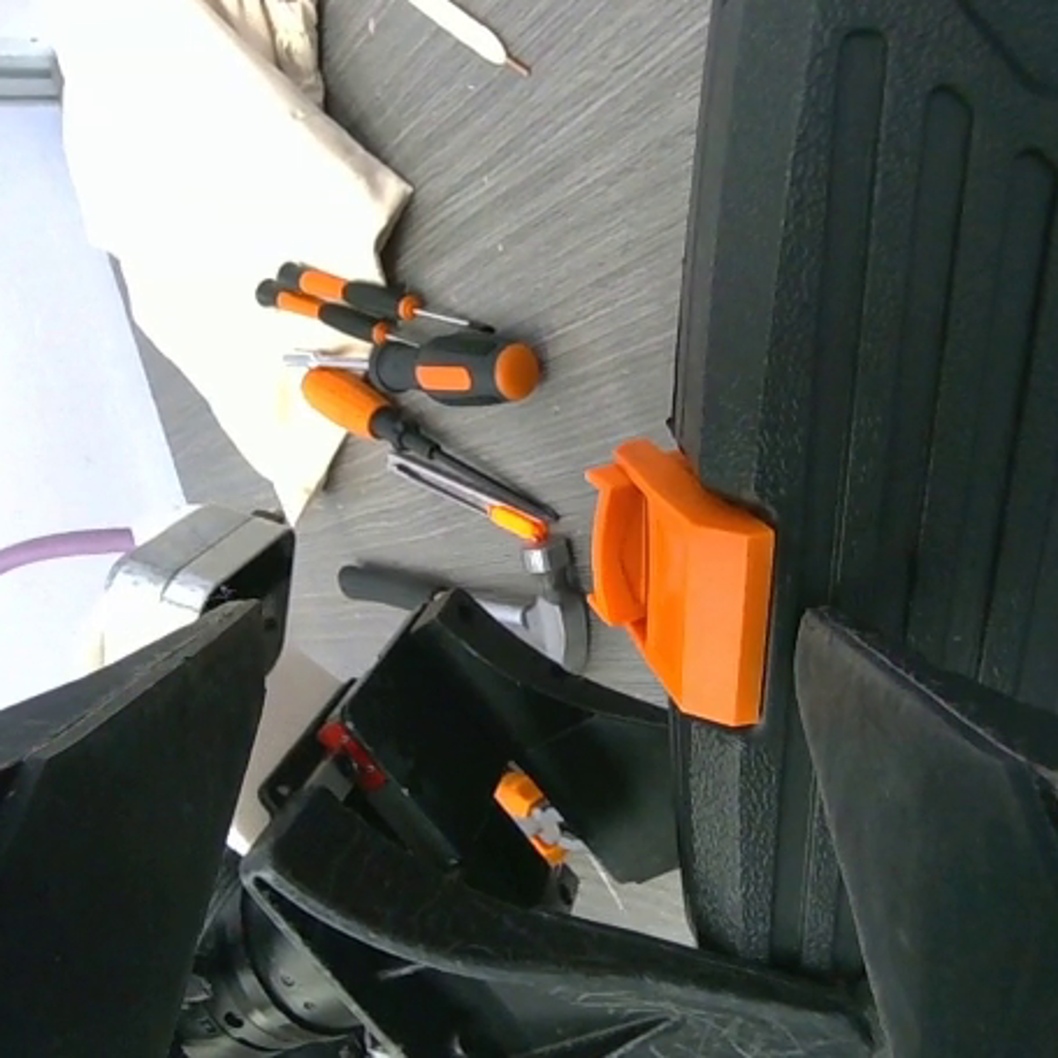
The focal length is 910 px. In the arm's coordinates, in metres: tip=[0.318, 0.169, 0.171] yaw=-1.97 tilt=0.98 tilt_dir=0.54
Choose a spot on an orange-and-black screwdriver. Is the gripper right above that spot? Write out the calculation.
Orange-and-black screwdriver: at (383, 302)
Spot straight below the gripper: (985, 444)
Gap right in the picture ≈ -0.279 m
Gap up in the picture ≈ 0.010 m
Picture right, in the arm's axes = (cos(yaw), sin(yaw)) = (cos(-1.97), sin(-1.97)) = (-0.389, -0.921)
Picture up, in the arm's axes = (-sin(yaw), cos(yaw)) = (0.921, -0.389)
Move = gap right × picture right + gap up × picture up = -0.279 × (-0.389, -0.921) + 0.010 × (0.921, -0.389) = (0.118, 0.253) m
Goal = tip + move = (0.318, 0.169) + (0.118, 0.253) = (0.436, 0.422) m
Length of the move = √(0.118² + 0.253²) = 0.279 m
Lined up (within 0.02 m)? 0.279 ≥ 0.02, so no
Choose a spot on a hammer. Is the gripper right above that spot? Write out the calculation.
Hammer: at (548, 622)
Spot straight below the gripper: (985, 444)
Gap right in the picture ≈ -0.170 m
Gap up in the picture ≈ -0.119 m
Picture right, in the arm's axes = (cos(yaw), sin(yaw)) = (cos(-1.97), sin(-1.97)) = (-0.389, -0.921)
Picture up, in the arm's axes = (-sin(yaw), cos(yaw)) = (0.921, -0.389)
Move = gap right × picture right + gap up × picture up = -0.170 × (-0.389, -0.921) + (-0.119) × (0.921, -0.389) = (-0.043, 0.203) m
Goal = tip + move = (0.318, 0.169) + (-0.043, 0.203) = (0.275, 0.372) m
Length of the move = √((-0.043)² + 0.203²) = 0.208 m
Lined up (within 0.02 m)? 0.208 ≥ 0.02, so no
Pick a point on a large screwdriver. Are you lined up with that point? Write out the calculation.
Large screwdriver: at (337, 395)
Spot straight below the gripper: (985, 444)
Gap right in the picture ≈ -0.323 m
Gap up in the picture ≈ -0.042 m (as if seen from straight overhead; perspective puts the point's pixel above the landing spot)
Picture right, in the arm's axes = (cos(yaw), sin(yaw)) = (cos(-1.97), sin(-1.97)) = (-0.389, -0.921)
Picture up, in the arm's axes = (-sin(yaw), cos(yaw)) = (0.921, -0.389)
Move = gap right × picture right + gap up × picture up = -0.323 × (-0.389, -0.921) + (-0.042) × (0.921, -0.389) = (0.087, 0.314) m
Goal = tip + move = (0.318, 0.169) + (0.087, 0.314) = (0.405, 0.483) m
Length of the move = √(0.087² + 0.314²) = 0.326 m
Lined up (within 0.02 m)? 0.326 ≥ 0.02, so no
